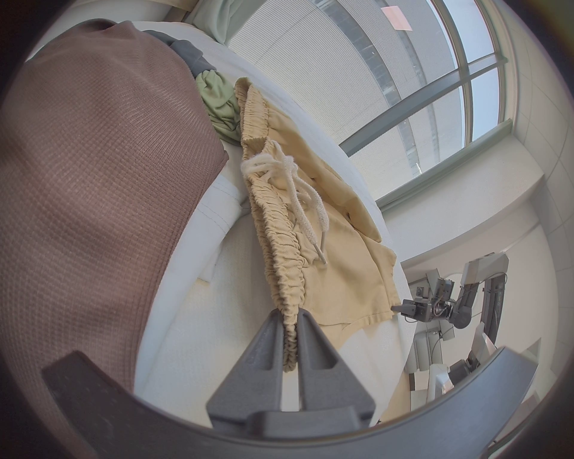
<question>Which one is closer up, the spot at (262, 111) or the spot at (398, 193)?</question>
<answer>The spot at (262, 111).</answer>
<question>Hey, which is nearer the camera, the spot at (200, 330) or the spot at (399, 238)?</question>
<answer>The spot at (200, 330).</answer>
<question>Give me the range from the camera to the spot at (200, 277). In cm, please.</question>
<answer>9.0cm.</answer>
<question>Between the spot at (419, 271) and the spot at (392, 332), what's closest to the camera?</question>
<answer>The spot at (392, 332).</answer>
